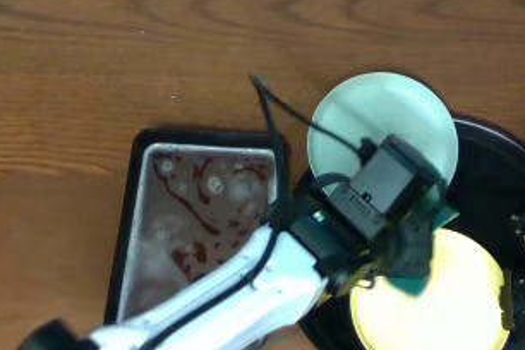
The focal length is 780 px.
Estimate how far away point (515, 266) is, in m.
0.803
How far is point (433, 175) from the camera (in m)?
0.628
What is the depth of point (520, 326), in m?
0.795
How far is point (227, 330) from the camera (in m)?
0.496
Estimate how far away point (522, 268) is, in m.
0.805
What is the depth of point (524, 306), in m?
0.800
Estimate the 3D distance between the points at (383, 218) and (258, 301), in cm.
14.6
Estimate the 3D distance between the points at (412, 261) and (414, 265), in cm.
0.4
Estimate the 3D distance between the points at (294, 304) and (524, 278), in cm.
34.9
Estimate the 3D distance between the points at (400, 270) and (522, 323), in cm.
15.5
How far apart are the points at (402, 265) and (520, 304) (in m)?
0.156
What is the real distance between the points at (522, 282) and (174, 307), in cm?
43.9
